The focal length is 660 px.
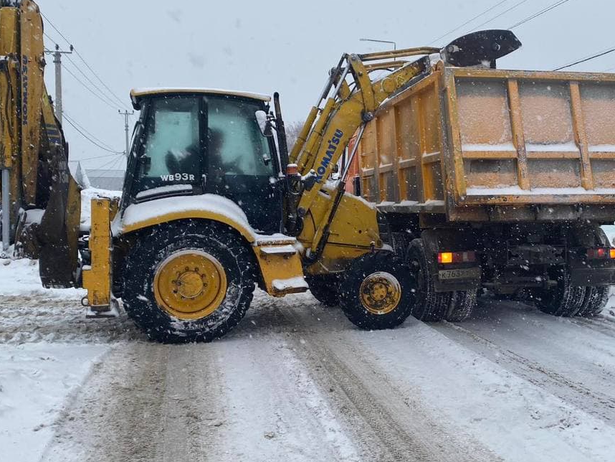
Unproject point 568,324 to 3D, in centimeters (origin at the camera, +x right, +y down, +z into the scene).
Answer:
(294, 106, 724)

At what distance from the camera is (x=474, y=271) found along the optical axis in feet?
23.3

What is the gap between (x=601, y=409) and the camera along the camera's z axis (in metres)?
4.42

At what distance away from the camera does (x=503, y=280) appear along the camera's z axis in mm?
7163

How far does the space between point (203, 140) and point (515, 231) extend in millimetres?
3511

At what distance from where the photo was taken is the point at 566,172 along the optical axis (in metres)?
6.72

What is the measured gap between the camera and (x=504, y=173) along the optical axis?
664 cm

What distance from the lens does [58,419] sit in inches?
177

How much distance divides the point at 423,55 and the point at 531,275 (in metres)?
2.99

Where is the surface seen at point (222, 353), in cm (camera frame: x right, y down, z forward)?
(-79, 115, 630)

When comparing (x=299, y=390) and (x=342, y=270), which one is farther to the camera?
(x=342, y=270)

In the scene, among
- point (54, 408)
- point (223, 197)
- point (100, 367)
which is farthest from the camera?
point (223, 197)

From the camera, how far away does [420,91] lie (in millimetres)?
7576

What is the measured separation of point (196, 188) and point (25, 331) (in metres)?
2.38

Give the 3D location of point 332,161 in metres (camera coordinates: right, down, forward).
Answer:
(0.29, -0.80, 7.58)

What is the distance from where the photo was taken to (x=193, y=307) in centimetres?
670

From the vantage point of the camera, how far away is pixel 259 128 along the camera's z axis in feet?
23.2

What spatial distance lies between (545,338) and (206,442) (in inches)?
156

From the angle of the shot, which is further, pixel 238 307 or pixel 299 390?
pixel 238 307

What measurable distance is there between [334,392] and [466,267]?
2682 millimetres

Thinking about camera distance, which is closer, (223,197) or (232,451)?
(232,451)

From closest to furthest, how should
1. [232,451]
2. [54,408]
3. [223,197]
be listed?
[232,451] → [54,408] → [223,197]

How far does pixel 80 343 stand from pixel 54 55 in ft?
93.7
